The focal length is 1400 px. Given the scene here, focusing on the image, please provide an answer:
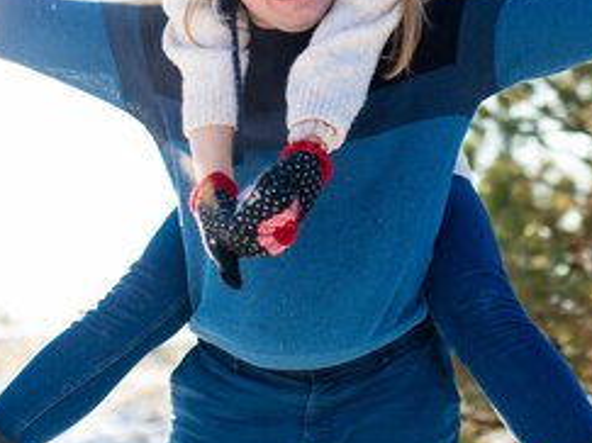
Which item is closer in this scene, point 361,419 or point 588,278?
point 361,419

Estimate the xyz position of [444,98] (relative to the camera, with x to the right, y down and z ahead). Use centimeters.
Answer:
(25, -21, 236)

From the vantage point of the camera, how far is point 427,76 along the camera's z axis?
236 cm

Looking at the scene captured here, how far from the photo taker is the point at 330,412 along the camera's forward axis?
8.05 ft

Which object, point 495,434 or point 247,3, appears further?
point 495,434

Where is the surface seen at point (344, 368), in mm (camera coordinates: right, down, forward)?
(86, 257, 2463)

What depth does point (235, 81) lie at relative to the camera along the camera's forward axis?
235 centimetres

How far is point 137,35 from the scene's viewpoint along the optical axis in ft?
8.30

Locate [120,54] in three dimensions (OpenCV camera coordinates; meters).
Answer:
(-0.32, -0.30, 2.53)

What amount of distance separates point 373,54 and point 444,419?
679 millimetres

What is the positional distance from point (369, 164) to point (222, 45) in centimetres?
32

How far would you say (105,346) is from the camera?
2.60 meters

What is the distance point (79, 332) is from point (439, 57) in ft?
2.75

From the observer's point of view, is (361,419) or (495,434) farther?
(495,434)

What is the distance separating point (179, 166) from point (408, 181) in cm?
42

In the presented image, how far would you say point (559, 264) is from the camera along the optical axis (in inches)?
243

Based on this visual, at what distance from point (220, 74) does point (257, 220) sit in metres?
0.34

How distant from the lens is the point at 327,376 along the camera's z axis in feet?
8.08

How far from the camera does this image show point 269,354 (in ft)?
7.92

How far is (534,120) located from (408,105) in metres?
4.44

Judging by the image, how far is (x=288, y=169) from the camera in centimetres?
213
